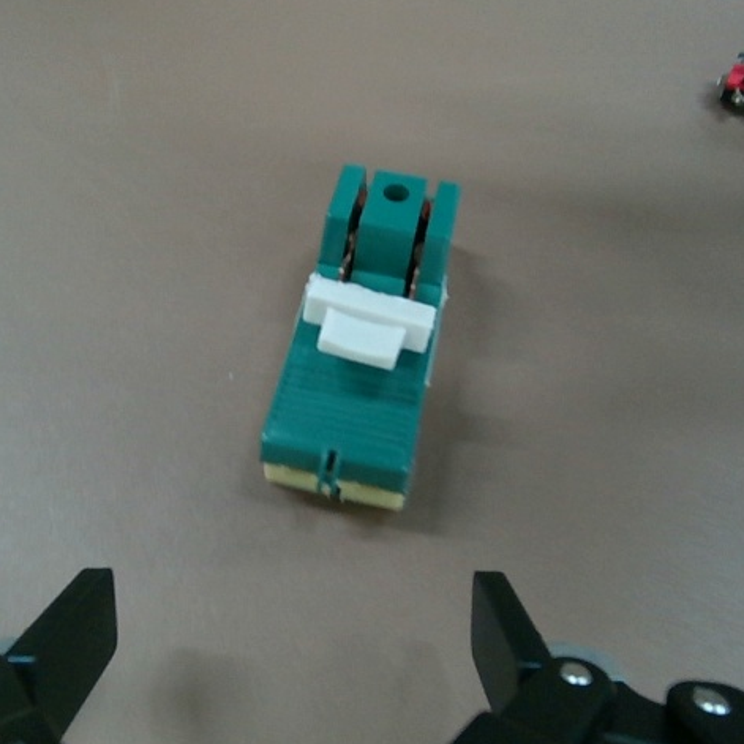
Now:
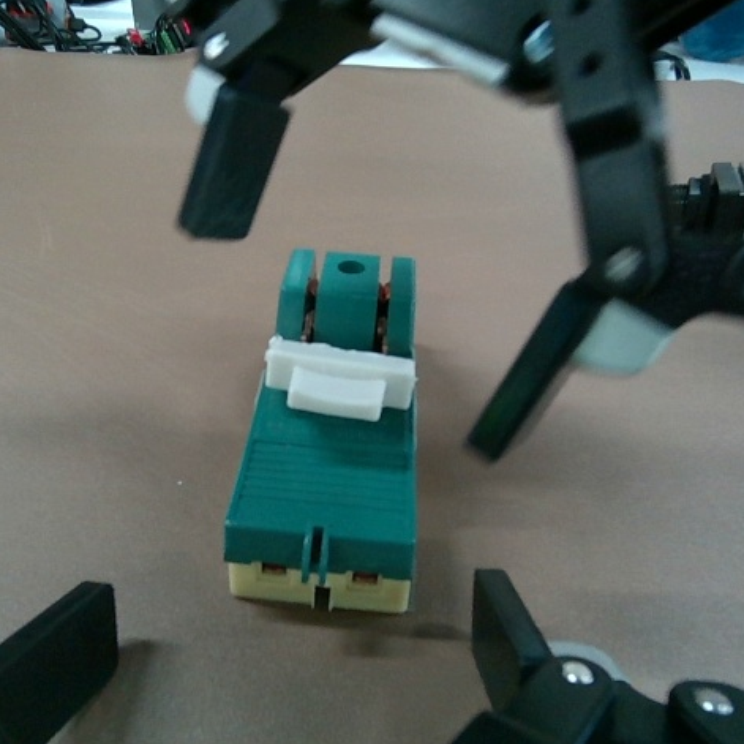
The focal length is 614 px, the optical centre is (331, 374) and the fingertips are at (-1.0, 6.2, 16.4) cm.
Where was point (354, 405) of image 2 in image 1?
[373, 355]
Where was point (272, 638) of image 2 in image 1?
[293, 520]
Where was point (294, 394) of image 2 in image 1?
[323, 340]
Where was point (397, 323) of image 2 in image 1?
[431, 257]
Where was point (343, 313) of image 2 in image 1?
[382, 241]
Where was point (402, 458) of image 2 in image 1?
[411, 394]
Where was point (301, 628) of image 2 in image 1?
[317, 511]
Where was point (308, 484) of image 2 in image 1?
[330, 410]
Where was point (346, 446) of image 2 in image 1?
[366, 378]
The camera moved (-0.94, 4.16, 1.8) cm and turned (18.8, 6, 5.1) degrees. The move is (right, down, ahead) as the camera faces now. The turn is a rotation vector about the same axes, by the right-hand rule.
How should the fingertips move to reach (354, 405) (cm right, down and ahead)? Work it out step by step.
Match in image 1: (373, 355)
Lens distortion: small
With the camera's turn undone = (373, 355) rotated by (-18.8, -6, -5.1) degrees = (316, 561)
Disparity in y = 561 − 405 = 156 px
Pixels from centre = 561 − 374 = 187 px
Depth = (focal length × move down − pixels from centre × move ahead) ÷ disparity = (614 × 4.16 − 187 × 1.8) ÷ 156 = (2554.24 − 336.6) ÷ 156 = 2217.64 ÷ 156 = 14.2 cm
Right of the camera = (x − centre x) × depth ÷ focal length = (354 − 331) × 14.2 ÷ 614 = 0.5 cm
Down from the camera = (y − centre y) × depth ÷ focal length = (405 − 374) × 14.2 ÷ 614 = 0.7 cm
From the fingertips = (right, down, depth) − fingertips = (0.5, 0.7, 14.2) − (-1.0, 6.2, 16.4) = (1.5, -5.5, -2.2) cm
Between the fingers? no
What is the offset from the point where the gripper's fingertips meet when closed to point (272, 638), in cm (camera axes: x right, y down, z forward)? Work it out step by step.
Match in image 1: (293, 520)
Lens distortion: small
With the camera's turn undone = (293, 520) rotated by (-18.8, -6, -5.1) degrees = (242, 770)
Disparity in y = 770 − 638 = 132 px
Pixels from centre = 770 − 374 = 396 px
Depth = (focal length × move down − pixels from centre × move ahead) ÷ disparity = (614 × 4.16 − 396 × 1.8) ÷ 132 = (2554.24 − 712.8) ÷ 132 = 1841.44 ÷ 132 = 14.0 cm
Right of the camera = (x − centre x) × depth ÷ focal length = (272 − 331) × 14.0 ÷ 614 = -1.3 cm
Down from the camera = (y − centre y) × depth ÷ focal length = (638 − 374) × 14.0 ÷ 614 = 6.0 cm
From the fingertips = (right, down, depth) − fingertips = (-1.3, 6.0, 14.0) − (-1.0, 6.2, 16.4) = (-0.3, -0.2, -2.4) cm
Between the fingers? yes
